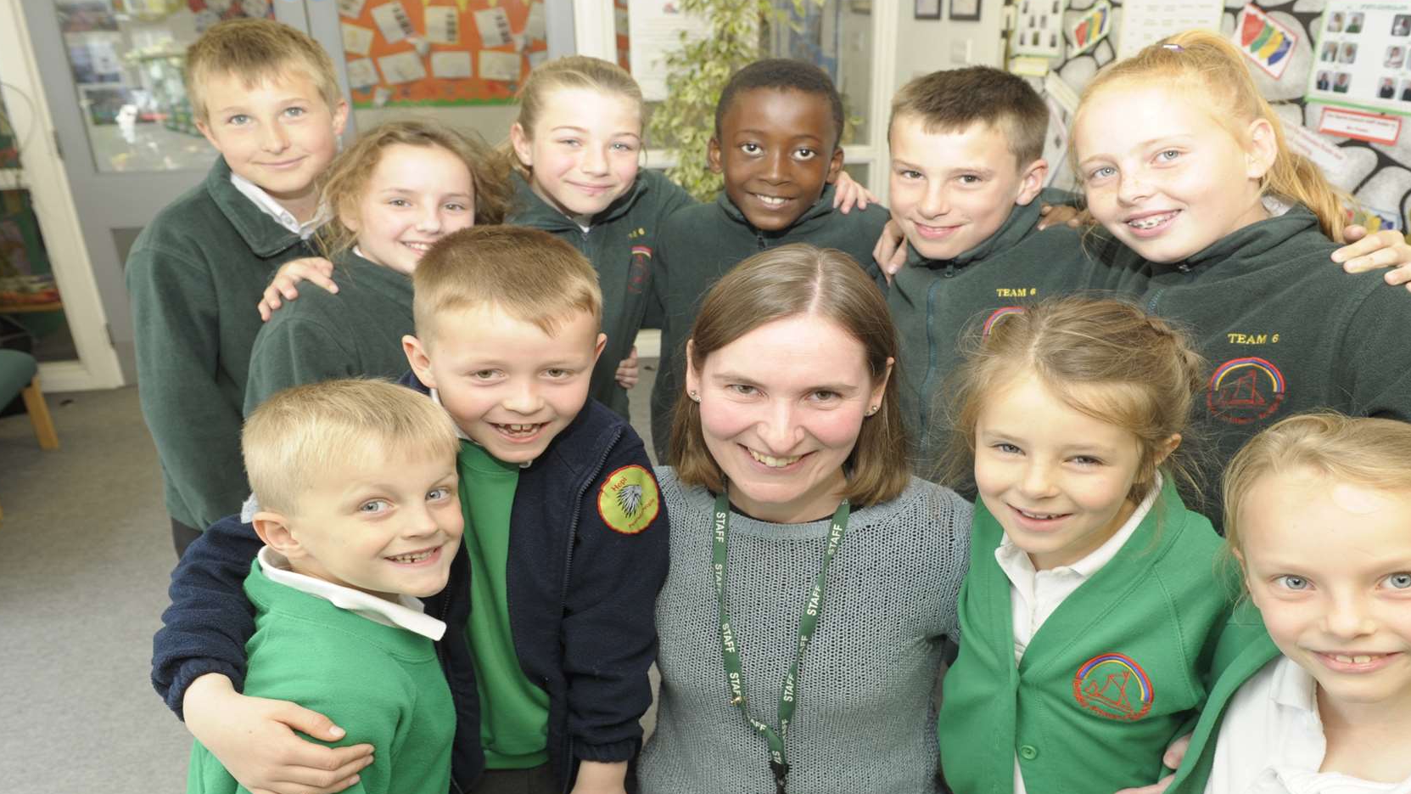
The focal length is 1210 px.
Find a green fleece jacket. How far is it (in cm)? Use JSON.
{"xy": [201, 337], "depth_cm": 168.3}
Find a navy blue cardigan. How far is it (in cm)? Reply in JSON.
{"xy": [546, 605], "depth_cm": 128.6}
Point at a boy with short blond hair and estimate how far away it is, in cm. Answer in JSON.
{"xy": [229, 250], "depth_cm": 170.6}
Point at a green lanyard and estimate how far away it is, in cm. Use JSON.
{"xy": [799, 647], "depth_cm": 127.1}
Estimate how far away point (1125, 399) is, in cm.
117.7
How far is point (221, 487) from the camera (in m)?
1.718
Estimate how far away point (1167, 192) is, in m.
1.381
